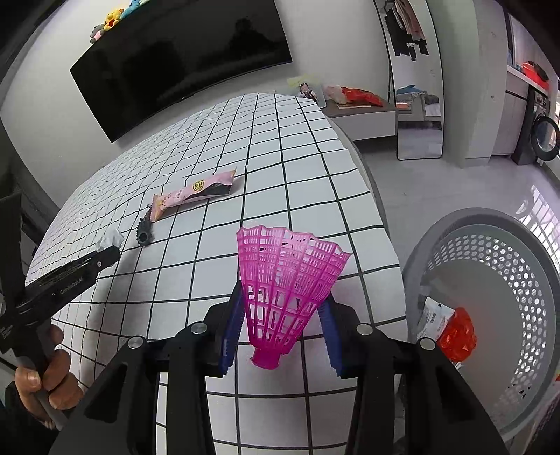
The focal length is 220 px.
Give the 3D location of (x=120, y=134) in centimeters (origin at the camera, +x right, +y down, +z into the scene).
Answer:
(-119.2, -77.3, 112.1)

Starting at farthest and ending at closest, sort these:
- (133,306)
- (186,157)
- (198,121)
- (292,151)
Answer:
(198,121), (186,157), (292,151), (133,306)

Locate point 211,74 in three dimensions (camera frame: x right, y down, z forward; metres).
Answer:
(-0.412, -0.979, 0.956)

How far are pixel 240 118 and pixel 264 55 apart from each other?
0.946m

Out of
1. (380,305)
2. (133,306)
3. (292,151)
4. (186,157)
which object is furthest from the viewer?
(186,157)

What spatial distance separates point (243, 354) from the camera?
0.432 ft

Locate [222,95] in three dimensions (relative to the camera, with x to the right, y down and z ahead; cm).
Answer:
(-37.3, -91.5, 111.6)

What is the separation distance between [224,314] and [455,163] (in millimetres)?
1777

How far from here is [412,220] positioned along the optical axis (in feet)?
3.199

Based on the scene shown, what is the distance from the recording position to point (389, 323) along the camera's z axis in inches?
4.74

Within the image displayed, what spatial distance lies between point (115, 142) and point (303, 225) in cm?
185.1

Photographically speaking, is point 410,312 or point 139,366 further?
point 410,312

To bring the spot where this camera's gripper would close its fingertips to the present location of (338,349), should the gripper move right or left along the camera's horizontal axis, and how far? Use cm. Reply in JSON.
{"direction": "right", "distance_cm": 1.9}

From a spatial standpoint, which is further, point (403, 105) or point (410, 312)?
point (403, 105)

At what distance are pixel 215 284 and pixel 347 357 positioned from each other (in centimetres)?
13.4

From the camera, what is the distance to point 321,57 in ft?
3.098

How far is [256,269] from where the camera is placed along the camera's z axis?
104mm

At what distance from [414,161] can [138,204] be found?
157.9 cm

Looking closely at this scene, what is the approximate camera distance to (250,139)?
314 millimetres

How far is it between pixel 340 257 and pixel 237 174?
0.200 m

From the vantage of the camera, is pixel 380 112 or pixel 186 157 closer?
pixel 186 157

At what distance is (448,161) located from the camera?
115.9 cm

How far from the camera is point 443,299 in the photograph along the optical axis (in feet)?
0.961

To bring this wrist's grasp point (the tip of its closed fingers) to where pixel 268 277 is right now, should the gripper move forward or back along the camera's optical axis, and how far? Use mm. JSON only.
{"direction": "back", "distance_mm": 28}

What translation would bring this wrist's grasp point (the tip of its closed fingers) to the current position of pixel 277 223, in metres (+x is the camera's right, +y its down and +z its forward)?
(-0.004, -0.050, 0.064)

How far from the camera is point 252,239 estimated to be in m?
0.110

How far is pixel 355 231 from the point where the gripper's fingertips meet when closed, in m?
0.082
